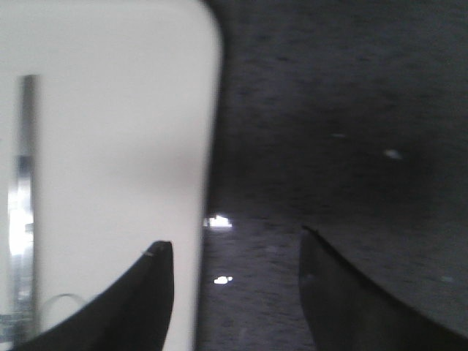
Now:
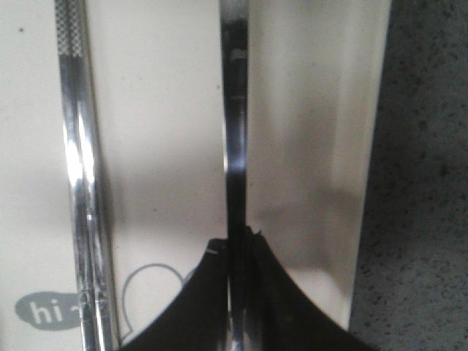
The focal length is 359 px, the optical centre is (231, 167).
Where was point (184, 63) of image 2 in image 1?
[82, 161]
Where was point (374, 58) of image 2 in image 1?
[205, 156]
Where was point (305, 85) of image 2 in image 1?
[161, 173]
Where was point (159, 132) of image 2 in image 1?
[66, 204]
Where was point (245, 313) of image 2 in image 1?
on the gripper
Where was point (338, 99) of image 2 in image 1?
[184, 182]
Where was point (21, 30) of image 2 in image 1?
out of view
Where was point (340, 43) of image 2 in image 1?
[181, 147]
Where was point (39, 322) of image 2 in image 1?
out of view
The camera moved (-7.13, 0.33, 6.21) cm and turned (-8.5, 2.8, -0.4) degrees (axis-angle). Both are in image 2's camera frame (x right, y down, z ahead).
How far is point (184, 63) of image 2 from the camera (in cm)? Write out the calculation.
Same point in image 1: (82, 161)
Lens distortion: small
Corrected for the turn = (82, 161) rotated by (8.5, -2.8, 0.4) degrees = (59, 105)
Shift in x = 59 - 184 = -125 px
Pixels from centre = 59 - 231 = -172 px
Depth = (focal length * move right - pixels from centre * move ahead) / shift = (359 * (-7.13) - (-172) * 6.21) / (-125) = (-2559.67 - (-1068.12)) / (-125) = -1491.55 / (-125) = 11.9 cm
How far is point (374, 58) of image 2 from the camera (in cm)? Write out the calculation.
Same point in image 1: (205, 156)
Lens distortion: small
Corrected for the turn = (205, 156) rotated by (8.5, -2.8, 0.4) degrees = (187, 102)
Shift in x = 187 - 374 = -187 px
Pixels from centre = 187 - 231 = -44 px
Depth = (focal length * move right - pixels from centre * move ahead) / shift = (359 * (-7.13) - (-44) * 6.21) / (-187) = (-2559.67 - (-273.24)) / (-187) = -2286.43 / (-187) = 12.2 cm
